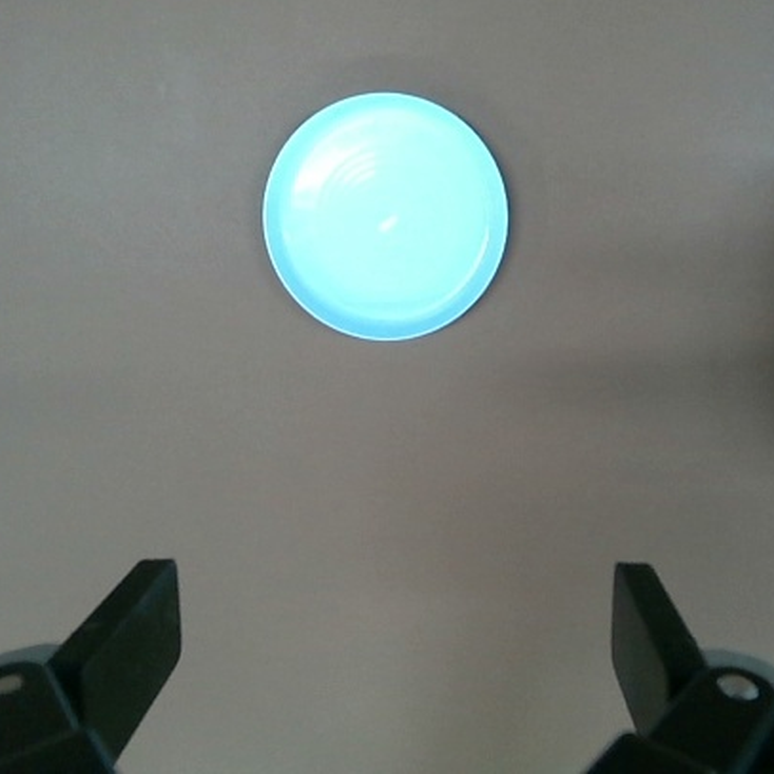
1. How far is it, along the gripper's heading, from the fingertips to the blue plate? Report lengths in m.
About 0.414m.
